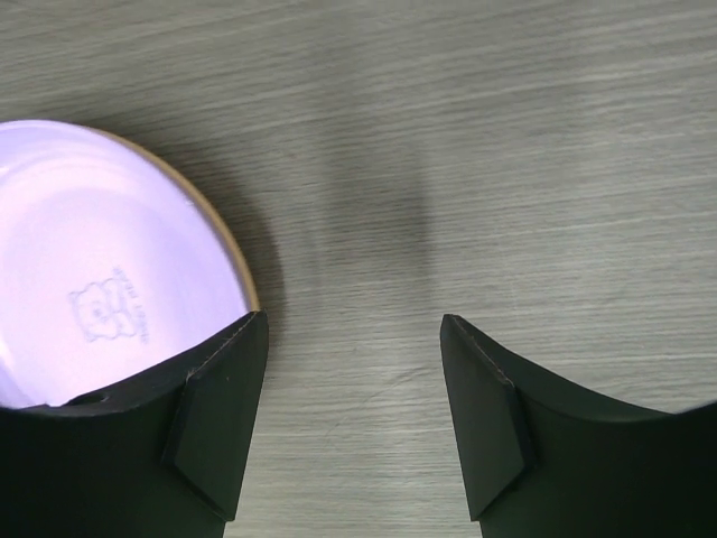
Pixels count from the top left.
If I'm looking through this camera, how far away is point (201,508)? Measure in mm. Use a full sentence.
From the lens, point (201,508) is about 89 mm away.
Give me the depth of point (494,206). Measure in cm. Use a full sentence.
Point (494,206) lies at roughly 20.4 cm from the camera.
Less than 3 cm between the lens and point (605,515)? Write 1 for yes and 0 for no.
0
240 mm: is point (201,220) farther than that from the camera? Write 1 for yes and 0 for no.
0
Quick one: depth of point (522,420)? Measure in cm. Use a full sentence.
The range from the camera to point (522,420) is 7.6 cm.
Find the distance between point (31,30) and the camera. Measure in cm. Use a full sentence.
Point (31,30) appears at a camera distance of 21.9 cm.
